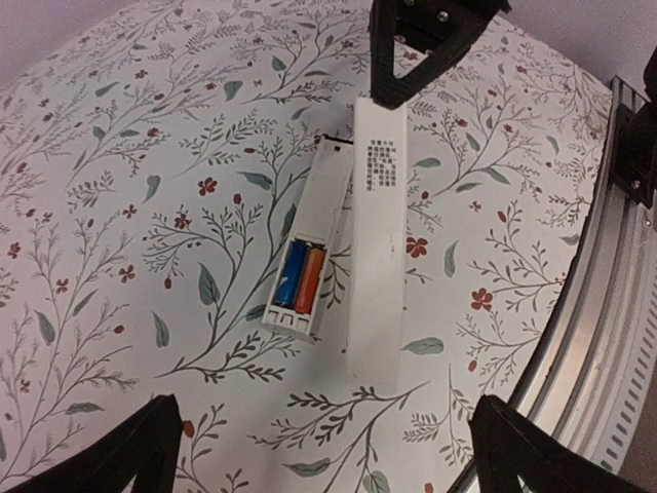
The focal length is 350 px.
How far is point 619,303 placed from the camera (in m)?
0.237

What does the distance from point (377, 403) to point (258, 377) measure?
76mm

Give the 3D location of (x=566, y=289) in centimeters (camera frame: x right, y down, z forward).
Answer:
(20.0, 4.0, 24.3)

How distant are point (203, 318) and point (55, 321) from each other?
0.412 ft

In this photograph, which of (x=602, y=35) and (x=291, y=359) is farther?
(x=602, y=35)

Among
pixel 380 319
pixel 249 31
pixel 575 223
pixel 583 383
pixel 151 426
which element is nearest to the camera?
pixel 151 426

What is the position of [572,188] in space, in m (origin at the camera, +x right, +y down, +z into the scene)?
(0.249, -0.053, 0.292)

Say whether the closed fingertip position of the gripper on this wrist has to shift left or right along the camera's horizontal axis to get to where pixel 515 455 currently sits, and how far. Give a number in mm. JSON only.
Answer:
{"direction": "right", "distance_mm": 47}

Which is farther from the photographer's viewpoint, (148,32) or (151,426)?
(148,32)

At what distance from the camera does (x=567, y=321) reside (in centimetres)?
23.0

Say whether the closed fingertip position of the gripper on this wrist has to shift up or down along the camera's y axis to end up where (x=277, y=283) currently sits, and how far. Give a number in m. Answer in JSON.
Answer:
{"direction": "up", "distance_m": 0.027}

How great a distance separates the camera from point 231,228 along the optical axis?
0.824 feet

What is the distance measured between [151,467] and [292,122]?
283 millimetres

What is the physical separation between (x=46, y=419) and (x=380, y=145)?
29.1 centimetres

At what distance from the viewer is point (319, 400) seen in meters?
0.202

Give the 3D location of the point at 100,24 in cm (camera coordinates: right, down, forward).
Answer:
(-35.8, -34.4, 40.3)

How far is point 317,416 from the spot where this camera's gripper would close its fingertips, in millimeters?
118

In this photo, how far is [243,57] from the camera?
347 millimetres

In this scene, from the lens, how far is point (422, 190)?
0.276 metres

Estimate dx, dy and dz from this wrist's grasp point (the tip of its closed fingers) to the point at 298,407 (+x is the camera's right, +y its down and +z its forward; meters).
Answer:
(-0.017, 0.049, 0.106)

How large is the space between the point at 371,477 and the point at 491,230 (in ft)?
0.668

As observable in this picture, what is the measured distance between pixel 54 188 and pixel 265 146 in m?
0.208

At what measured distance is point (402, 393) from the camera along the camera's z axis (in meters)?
0.205

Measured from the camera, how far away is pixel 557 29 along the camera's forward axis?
0.441 meters

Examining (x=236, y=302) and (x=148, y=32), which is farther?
(x=148, y=32)

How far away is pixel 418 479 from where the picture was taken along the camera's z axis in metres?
0.180

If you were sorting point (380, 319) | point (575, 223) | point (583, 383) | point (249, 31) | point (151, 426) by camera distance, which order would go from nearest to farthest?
point (151, 426)
point (380, 319)
point (583, 383)
point (575, 223)
point (249, 31)
